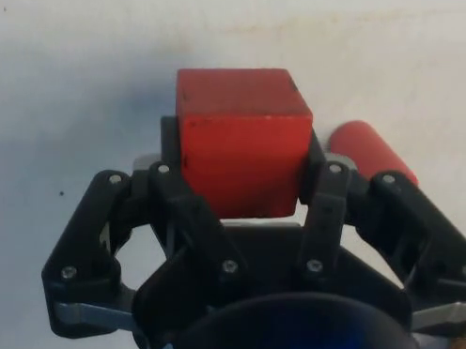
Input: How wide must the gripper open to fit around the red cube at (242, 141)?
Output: 5.0 cm
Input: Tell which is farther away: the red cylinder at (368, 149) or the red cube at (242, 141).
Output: the red cylinder
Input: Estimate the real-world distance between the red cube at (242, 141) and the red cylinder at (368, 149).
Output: 16.1 cm
